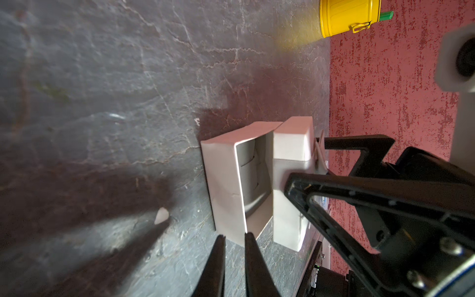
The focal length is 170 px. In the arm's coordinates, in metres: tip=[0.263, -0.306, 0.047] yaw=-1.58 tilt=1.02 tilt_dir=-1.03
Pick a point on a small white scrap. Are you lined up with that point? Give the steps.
Small white scrap: pixel (161, 215)
Where the gripper would land, going straight down: (194, 224)
Offset right in the picture ≈ -0.024 m
Offset up in the picture ≈ 0.014 m
Picture right, in the arm's axes = (cos(yaw), sin(yaw)) = (cos(-1.58), sin(-1.58)) = (-0.009, -1.000)
Picture up, in the arm's axes = (-sin(yaw), cos(yaw)) = (1.000, -0.009)
Move = offset right × picture right + offset up × picture up = -0.024 × (-0.009, -1.000) + 0.014 × (1.000, -0.009) = (0.014, 0.024) m
Target = tip + move = (0.263, -0.306) + (0.014, 0.024) = (0.277, -0.282) m
Length of the move = √(0.014² + 0.024²) = 0.028 m
Lined up (within 0.02 m)? 0.028 ≥ 0.02, so no
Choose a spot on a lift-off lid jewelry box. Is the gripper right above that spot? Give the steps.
Lift-off lid jewelry box: pixel (226, 185)
Where the gripper would land, going straight down: (194, 224)
Offset right in the picture ≈ 0.010 m
Offset up in the picture ≈ 0.027 m
Picture right, in the arm's axes = (cos(yaw), sin(yaw)) = (cos(-1.58), sin(-1.58)) = (-0.009, -1.000)
Picture up, in the arm's axes = (-sin(yaw), cos(yaw)) = (1.000, -0.009)
Move = offset right × picture right + offset up × picture up = 0.010 × (-0.009, -1.000) + 0.027 × (1.000, -0.009) = (0.027, -0.010) m
Target = tip + move = (0.263, -0.306) + (0.027, -0.010) = (0.290, -0.316) m
Length of the move = √(0.027² + (-0.010)²) = 0.029 m
Lined up (within 0.02 m)? 0.029 ≥ 0.02, so no
